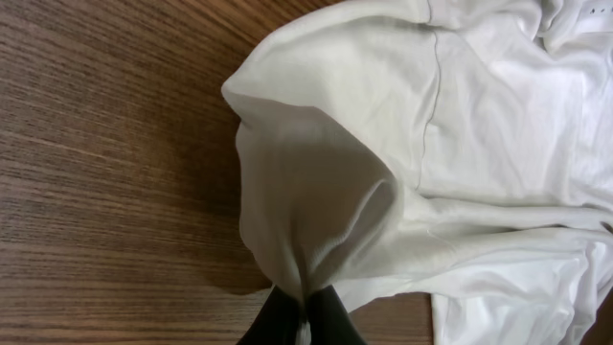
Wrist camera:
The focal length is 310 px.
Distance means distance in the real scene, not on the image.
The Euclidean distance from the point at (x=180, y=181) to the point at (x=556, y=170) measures 28.9 centimetres.
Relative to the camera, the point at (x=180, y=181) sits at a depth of 11.8 centimetres.
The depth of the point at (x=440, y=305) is 24.1 centimetres.
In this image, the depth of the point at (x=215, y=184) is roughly 12.5 centimetres.
